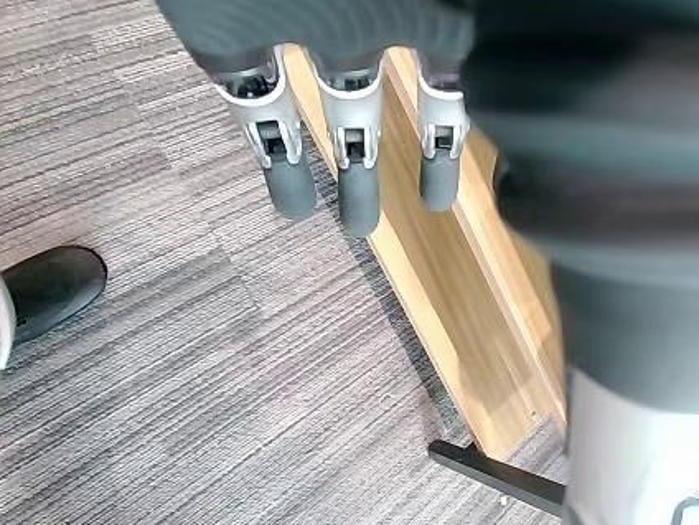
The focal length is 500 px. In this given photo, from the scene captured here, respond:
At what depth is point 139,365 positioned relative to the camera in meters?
0.550

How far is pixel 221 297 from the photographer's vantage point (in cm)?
59.4

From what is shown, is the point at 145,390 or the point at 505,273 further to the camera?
the point at 145,390

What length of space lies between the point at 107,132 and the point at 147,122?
0.136 ft

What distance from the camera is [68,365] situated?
1.720 ft

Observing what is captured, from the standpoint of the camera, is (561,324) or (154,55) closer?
(561,324)

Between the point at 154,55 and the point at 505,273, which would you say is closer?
the point at 505,273

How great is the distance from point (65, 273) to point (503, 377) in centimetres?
49.9

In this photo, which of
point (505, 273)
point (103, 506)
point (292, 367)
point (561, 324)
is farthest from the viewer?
point (292, 367)

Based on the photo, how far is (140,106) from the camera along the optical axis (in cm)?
58.0

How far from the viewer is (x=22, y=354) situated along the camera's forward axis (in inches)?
20.17

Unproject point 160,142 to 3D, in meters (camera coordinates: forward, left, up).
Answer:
(0.585, 0.207, 0.131)

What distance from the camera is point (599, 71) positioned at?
0.149 feet

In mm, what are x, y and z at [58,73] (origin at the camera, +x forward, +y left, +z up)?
(550, 294, 191)

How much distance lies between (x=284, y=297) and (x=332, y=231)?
0.355ft

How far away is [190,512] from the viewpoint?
1.811ft

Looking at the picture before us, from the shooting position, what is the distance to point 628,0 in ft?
0.140

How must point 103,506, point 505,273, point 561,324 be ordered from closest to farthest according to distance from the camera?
point 561,324
point 505,273
point 103,506

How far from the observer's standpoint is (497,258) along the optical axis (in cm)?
41.5

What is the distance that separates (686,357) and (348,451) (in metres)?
0.628

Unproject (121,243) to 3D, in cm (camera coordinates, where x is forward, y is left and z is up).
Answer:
(55.6, 24.0, 1.9)

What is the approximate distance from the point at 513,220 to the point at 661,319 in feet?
0.069

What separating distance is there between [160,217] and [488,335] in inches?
16.17
